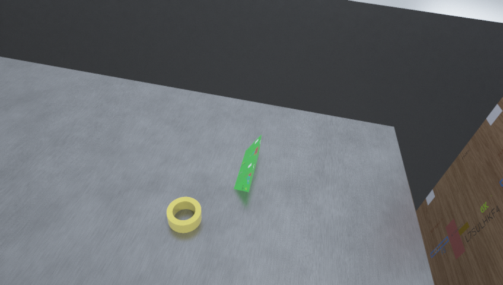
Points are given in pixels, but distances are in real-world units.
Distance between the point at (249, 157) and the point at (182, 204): 5 inches
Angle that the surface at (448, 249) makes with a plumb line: 0 deg
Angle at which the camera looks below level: 42 deg
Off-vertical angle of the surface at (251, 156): 29 deg
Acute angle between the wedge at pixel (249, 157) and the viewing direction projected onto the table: 7 deg
